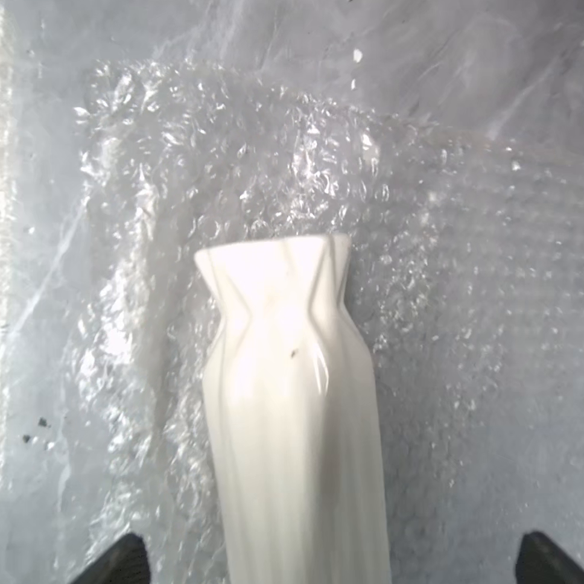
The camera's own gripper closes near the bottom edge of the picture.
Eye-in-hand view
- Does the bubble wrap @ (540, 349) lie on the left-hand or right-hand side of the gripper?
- I'd say right.
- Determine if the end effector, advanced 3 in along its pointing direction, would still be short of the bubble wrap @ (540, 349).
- yep
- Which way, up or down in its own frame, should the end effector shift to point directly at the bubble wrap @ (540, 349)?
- Shift down.
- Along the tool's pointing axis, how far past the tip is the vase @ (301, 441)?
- 1.3 in along the approach axis.
